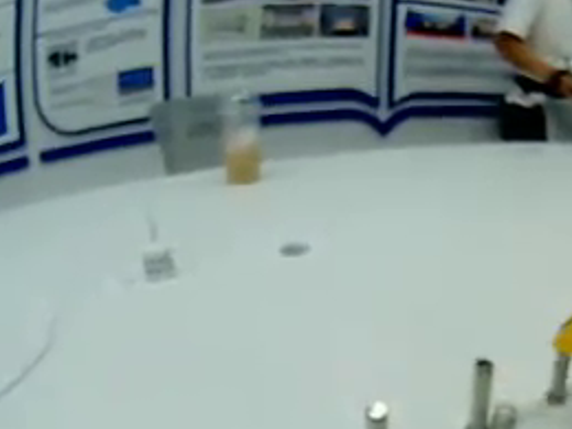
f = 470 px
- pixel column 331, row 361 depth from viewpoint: 0.4 m.
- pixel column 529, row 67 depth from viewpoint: 1.3 m.
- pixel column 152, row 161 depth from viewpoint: 2.2 m.
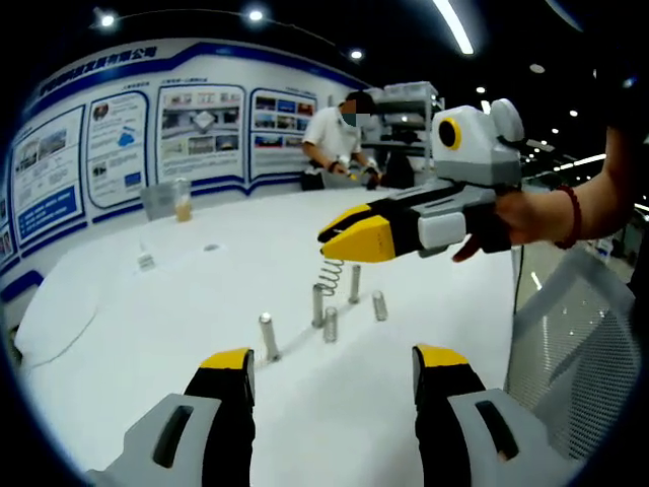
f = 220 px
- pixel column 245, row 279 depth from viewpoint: 0.4 m.
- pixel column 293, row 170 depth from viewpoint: 2.6 m.
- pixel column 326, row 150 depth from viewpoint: 1.4 m.
